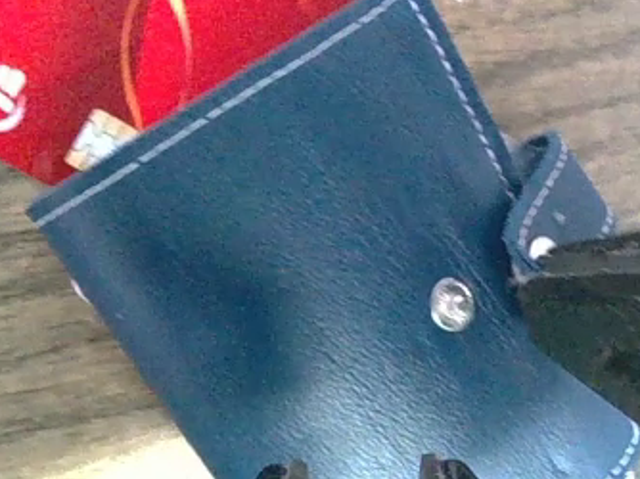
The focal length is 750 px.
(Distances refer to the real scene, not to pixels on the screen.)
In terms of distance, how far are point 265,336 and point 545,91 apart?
8.1cm

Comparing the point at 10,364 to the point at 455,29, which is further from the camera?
the point at 455,29

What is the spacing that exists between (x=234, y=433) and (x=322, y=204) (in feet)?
0.131

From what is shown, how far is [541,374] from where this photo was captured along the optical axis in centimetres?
13.5

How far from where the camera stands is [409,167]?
0.411ft

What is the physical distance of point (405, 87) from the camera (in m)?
0.124

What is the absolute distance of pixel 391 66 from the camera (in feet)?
0.405

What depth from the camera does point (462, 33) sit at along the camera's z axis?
0.492 feet

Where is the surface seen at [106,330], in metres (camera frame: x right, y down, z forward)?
(-0.037, 0.016, 0.132)

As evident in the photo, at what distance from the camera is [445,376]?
0.427 feet

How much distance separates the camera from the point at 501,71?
15.3cm

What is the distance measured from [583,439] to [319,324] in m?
0.058

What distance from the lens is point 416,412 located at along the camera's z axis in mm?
130

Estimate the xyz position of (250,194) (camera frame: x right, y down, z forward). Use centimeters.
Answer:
(-1.1, -0.7, 11.8)

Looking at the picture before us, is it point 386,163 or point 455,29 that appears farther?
point 455,29

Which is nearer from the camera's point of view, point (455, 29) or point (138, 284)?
point (138, 284)

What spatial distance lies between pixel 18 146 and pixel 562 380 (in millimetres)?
104

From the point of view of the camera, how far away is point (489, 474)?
13.5 centimetres

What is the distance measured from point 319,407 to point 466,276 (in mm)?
34

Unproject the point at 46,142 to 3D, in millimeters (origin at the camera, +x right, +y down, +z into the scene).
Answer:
(-46, -16, 128)
